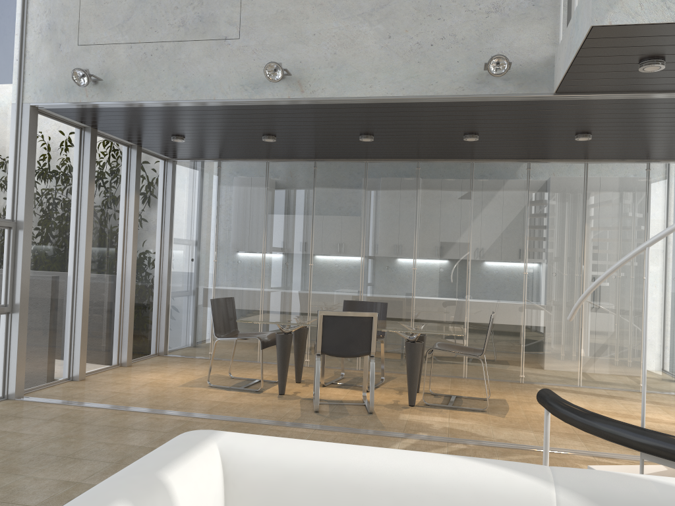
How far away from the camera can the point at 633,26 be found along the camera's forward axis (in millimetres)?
3180

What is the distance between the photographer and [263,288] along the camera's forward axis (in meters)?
7.76

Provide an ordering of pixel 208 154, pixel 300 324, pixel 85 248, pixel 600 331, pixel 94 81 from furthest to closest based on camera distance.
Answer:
1. pixel 208 154
2. pixel 600 331
3. pixel 85 248
4. pixel 300 324
5. pixel 94 81

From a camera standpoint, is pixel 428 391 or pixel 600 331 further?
pixel 600 331

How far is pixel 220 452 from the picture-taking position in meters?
2.00

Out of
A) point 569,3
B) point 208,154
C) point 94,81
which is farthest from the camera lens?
point 208,154

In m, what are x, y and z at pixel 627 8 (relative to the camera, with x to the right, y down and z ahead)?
(1.57, -1.33, 3.16)

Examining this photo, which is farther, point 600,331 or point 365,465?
point 600,331

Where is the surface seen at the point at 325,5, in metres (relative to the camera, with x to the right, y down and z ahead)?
(-0.10, -2.03, 4.80)

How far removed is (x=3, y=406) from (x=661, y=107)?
602cm

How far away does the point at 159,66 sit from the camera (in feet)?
16.7

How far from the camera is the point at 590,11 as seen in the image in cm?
323

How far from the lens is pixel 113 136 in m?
6.65

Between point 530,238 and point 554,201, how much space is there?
0.52m

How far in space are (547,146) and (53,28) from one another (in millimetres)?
5012

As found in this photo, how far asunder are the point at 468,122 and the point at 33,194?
13.4 ft

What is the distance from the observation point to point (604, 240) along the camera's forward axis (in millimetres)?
6909

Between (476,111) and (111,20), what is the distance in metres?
3.31

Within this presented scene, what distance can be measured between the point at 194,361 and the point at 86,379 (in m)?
1.59

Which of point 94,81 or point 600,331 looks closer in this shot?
point 94,81

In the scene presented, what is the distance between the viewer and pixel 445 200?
7.28 meters

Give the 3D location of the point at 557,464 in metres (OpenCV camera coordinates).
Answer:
(1.54, 1.48, 4.09)

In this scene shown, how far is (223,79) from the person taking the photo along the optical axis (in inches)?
195
